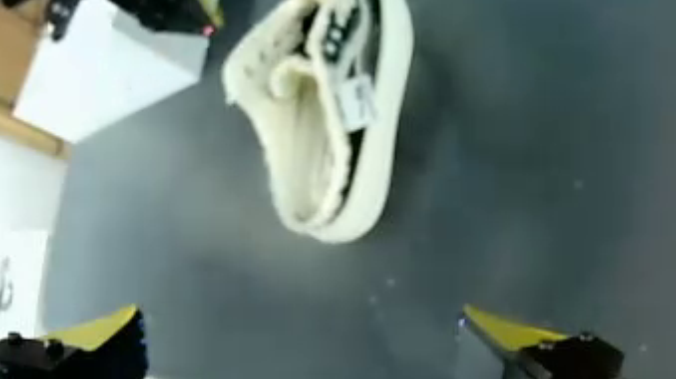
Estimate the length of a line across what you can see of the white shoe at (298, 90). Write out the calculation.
Actual size ≈ 13.7 cm
Endpoints: (224, 78), (399, 108)
Size in pixels = √((399 - 224)² + (108 - 78)²) = 178 px
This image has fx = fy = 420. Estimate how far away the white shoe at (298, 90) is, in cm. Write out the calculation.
Depth = focal length × actual size / size in pixels = 420 × 13.7 / 178 = 32.3 cm
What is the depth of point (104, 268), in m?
0.529
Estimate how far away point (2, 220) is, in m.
1.244
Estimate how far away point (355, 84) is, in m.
0.291
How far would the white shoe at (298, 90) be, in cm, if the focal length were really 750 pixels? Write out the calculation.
Depth = focal length × actual size / size in pixels = 750 × 13.7 / 178 = 57.7 cm
